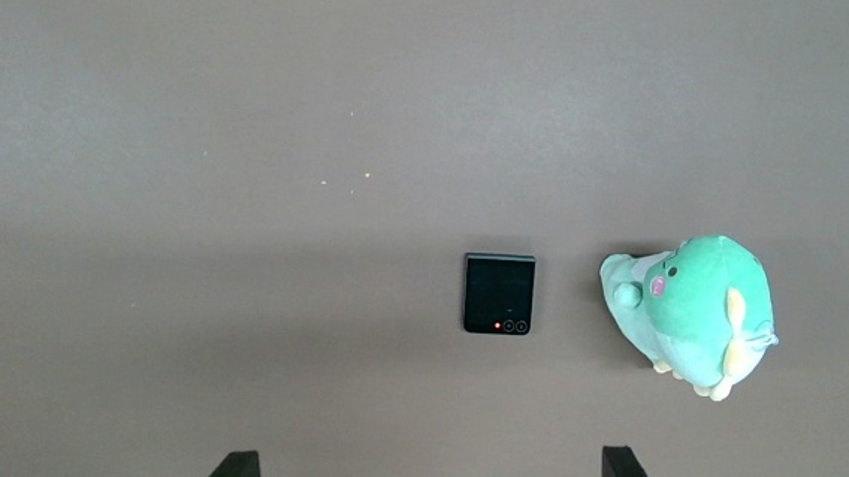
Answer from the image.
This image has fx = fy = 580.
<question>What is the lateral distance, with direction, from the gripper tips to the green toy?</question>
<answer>right 183 mm</answer>
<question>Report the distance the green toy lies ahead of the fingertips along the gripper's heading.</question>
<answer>about 271 mm</answer>
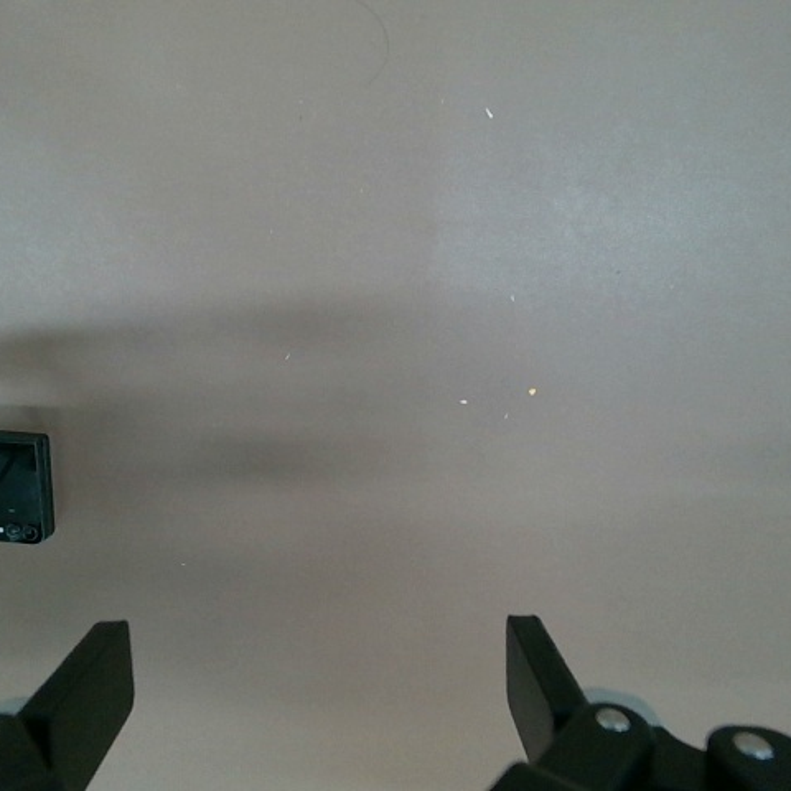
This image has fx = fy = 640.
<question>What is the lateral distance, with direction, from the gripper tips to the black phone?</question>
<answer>left 252 mm</answer>
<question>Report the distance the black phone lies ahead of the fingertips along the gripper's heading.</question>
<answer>about 305 mm</answer>
